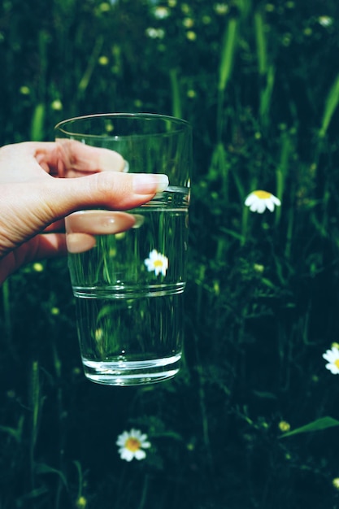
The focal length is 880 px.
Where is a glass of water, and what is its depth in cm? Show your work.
Position in the image: (133, 254)
Opposite edges: (126, 384), (138, 115)
Size in the image = sqrt((138 - 126)^2 + (384 - 115)^2) = 269 px
Real size ≈ 14.0 cm
Distance = focal length * real size / size in the image = 880 * 14.0 / 269 = 45.8 cm
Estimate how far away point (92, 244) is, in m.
0.452
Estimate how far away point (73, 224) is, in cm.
46.7
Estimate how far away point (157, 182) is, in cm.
43.9
